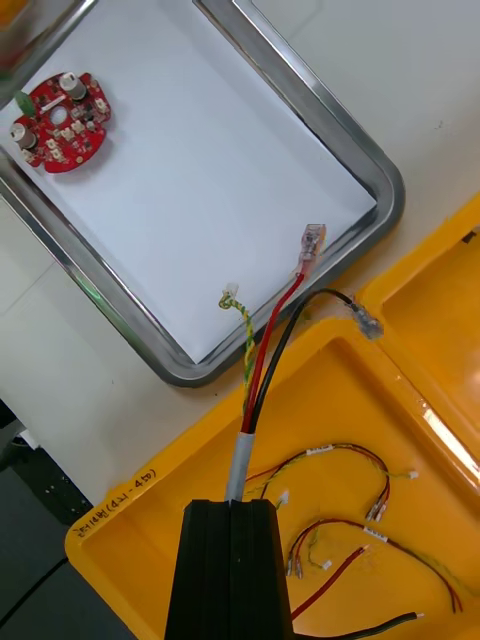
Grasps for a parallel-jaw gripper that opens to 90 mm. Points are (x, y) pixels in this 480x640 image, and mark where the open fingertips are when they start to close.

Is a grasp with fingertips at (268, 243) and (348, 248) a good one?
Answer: Yes

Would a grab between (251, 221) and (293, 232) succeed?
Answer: No

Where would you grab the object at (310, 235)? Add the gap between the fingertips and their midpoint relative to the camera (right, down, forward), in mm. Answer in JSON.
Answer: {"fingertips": [[282, 240], [333, 252]], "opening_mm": 32, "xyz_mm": [47, -45, 243]}

